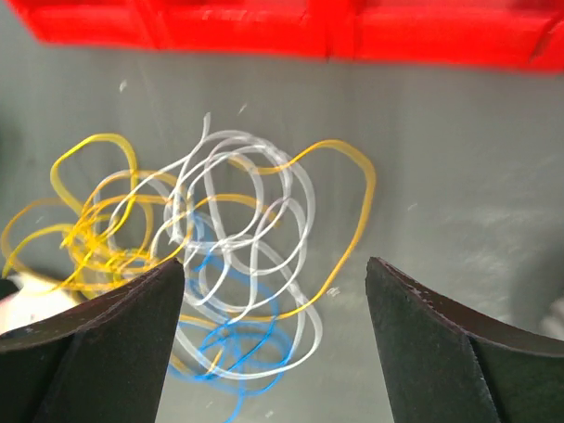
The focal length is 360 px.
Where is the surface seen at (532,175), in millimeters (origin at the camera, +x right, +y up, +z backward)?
(149, 21, -213)

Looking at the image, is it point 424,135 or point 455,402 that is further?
point 424,135

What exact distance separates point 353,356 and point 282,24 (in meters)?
0.23

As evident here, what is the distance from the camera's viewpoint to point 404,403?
0.10 metres

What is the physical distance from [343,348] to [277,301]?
0.193 feet

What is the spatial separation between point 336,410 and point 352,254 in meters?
0.12

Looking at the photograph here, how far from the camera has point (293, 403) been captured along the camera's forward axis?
0.28 metres

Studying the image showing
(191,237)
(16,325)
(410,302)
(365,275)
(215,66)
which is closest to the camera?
(410,302)

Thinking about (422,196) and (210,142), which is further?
(210,142)

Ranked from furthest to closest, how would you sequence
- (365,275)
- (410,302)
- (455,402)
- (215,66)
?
(215,66) > (365,275) > (410,302) > (455,402)

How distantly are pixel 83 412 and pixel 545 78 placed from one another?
262 mm

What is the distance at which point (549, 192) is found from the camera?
8.32 inches

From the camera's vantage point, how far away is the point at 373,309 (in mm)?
137

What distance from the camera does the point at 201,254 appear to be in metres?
0.29

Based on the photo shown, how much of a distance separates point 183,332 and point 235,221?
0.11m

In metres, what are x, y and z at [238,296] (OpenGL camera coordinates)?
(-0.034, -0.067, -0.287)

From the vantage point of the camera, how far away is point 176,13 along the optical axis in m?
0.23

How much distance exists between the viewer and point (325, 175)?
0.26 m

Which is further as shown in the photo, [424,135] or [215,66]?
[215,66]

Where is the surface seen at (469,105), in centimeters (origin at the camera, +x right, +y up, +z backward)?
(11.5, 6.5, -22.1)

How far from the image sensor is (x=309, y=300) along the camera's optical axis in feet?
0.88

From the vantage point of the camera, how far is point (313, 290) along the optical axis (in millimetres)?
266
